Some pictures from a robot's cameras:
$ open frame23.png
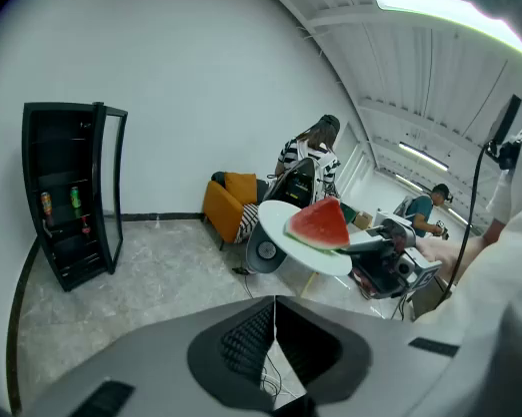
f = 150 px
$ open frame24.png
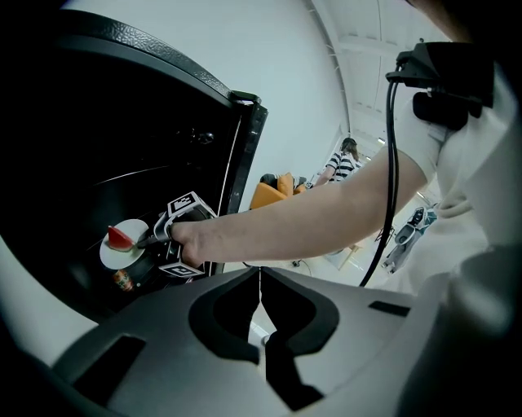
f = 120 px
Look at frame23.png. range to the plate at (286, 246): 0.5 feet.
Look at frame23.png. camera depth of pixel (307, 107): 6.2 feet.
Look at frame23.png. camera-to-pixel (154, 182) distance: 4.5 feet.
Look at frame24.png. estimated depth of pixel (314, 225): 0.5 feet.
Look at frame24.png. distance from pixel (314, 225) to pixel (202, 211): 0.6 feet.
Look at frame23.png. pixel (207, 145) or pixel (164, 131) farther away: Pixel (207, 145).
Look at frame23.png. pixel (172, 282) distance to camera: 3.2 feet.
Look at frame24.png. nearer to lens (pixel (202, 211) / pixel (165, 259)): Pixel (165, 259).
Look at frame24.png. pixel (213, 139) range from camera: 0.8 feet.
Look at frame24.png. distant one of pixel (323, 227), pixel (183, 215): Pixel (183, 215).
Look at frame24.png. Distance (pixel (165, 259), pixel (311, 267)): 5.9 feet.
